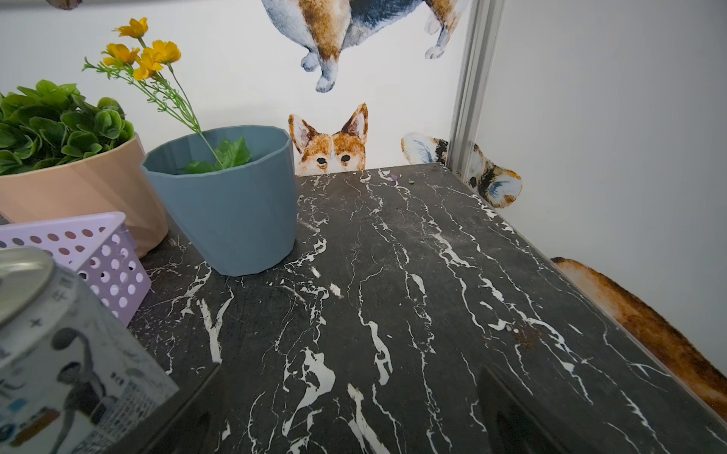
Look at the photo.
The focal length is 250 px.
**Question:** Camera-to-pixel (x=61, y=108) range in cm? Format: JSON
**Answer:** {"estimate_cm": 25.8}

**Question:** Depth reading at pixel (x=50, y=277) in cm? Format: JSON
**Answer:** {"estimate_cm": 8.5}

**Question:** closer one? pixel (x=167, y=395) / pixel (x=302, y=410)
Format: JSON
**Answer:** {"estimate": "pixel (x=167, y=395)"}

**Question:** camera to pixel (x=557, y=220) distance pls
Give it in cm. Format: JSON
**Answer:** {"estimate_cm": 33.4}

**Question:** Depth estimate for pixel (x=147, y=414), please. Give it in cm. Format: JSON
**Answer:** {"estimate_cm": 11.7}

